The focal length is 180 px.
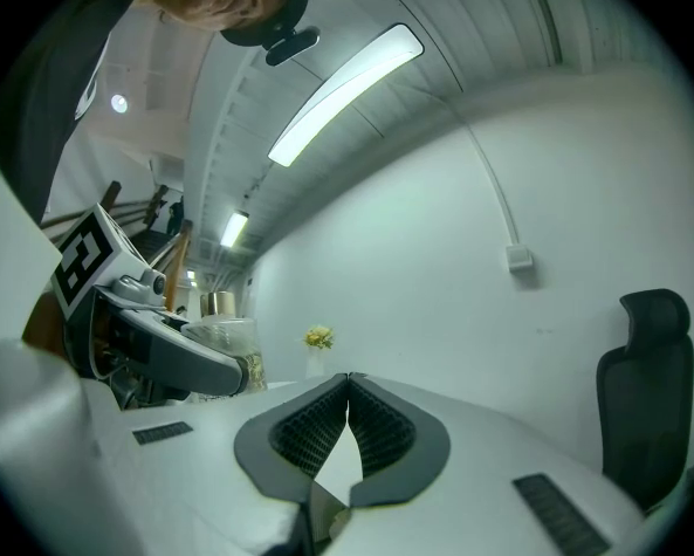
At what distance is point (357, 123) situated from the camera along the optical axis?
1.103 meters

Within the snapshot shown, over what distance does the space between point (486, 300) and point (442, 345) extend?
24.2 centimetres

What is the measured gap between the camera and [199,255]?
125.76 inches

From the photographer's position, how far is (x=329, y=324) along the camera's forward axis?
1137 millimetres

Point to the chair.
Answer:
(645,381)

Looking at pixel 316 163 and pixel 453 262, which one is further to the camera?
pixel 316 163

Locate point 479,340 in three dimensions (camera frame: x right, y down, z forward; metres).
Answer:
(0.479, 0.224, 0.528)

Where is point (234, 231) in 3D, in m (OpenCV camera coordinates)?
(-1.494, -0.626, 2.092)

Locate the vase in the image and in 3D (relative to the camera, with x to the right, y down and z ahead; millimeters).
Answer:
(317, 355), at (-135, 354, 764)

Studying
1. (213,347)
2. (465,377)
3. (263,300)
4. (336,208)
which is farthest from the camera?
(263,300)

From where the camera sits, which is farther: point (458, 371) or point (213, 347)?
point (458, 371)

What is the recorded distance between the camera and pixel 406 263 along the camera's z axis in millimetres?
836

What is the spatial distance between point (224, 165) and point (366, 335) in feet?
6.750

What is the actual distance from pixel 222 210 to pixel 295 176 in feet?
4.281

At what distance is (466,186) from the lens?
2.222 ft

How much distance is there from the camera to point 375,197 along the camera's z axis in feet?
3.650

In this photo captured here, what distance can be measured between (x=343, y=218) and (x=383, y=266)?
586mm

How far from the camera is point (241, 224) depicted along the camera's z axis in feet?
6.410

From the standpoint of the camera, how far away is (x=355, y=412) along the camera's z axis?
9.2 centimetres
